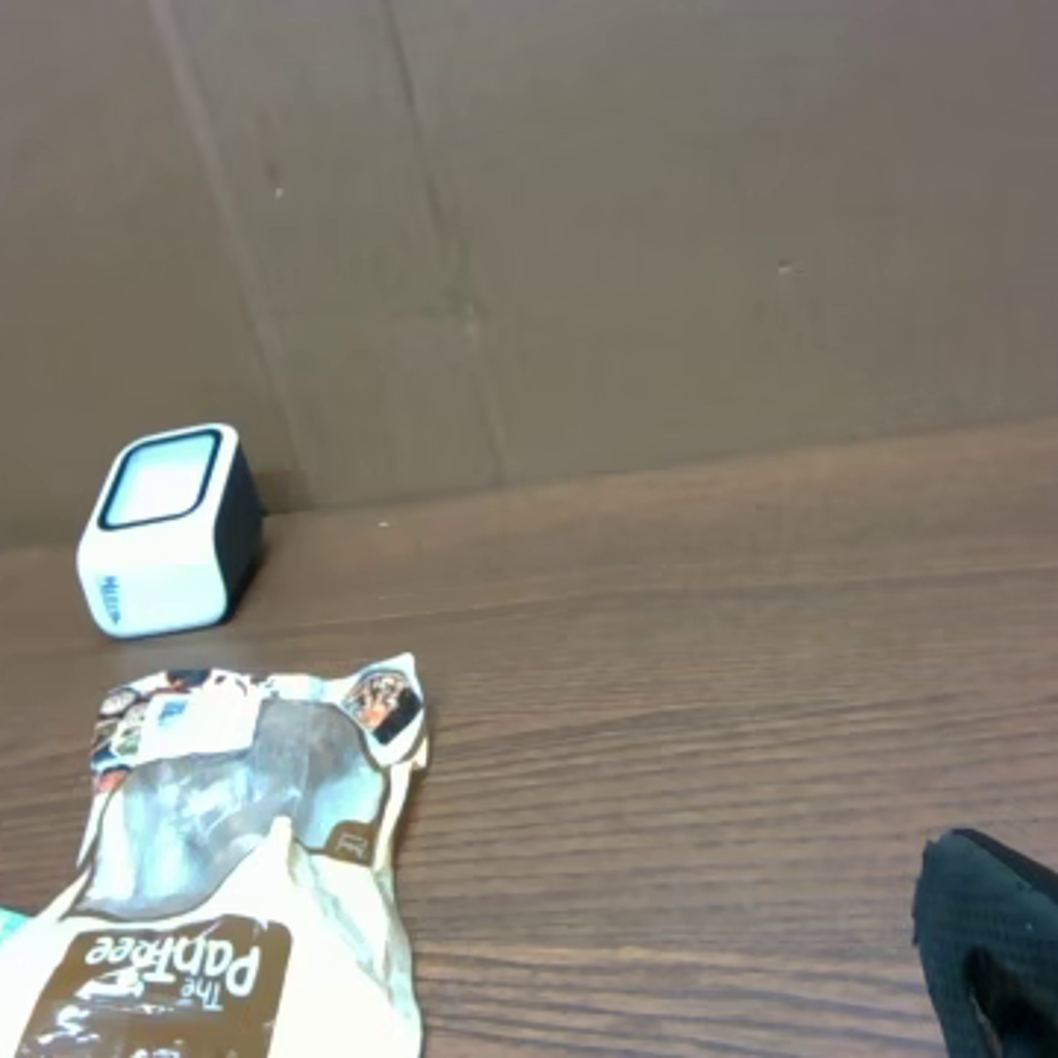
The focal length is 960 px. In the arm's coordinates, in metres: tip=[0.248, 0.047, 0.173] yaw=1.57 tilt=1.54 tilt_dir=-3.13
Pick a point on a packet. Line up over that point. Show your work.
Packet: at (216, 950)
Going straight down, the gripper lands: below the picture
Offset right in the picture ~ -0.112 m
Offset up in the picture ~ 0.130 m
Picture right, in the arm's axes = (cos(yaw), sin(yaw)) = (cos(1.57), sin(1.57)) = (0.001, 1.000)
Picture up, in the arm's axes = (-sin(yaw), cos(yaw)) = (-1.000, 0.001)
Move = offset right * picture right + offset up * picture up = -0.112 * (0.001, 1.000) + 0.130 * (-1.000, 0.001) = (-0.130, -0.112) m
Target = tip + move = (0.248, 0.047) + (-0.130, -0.112) = (0.118, -0.065) m
Length of the move = sqrt((-0.130)**2 + (-0.112)**2) = 0.172 m
Already lined up (within 0.02 m)? 0.172 >= 0.02, so no
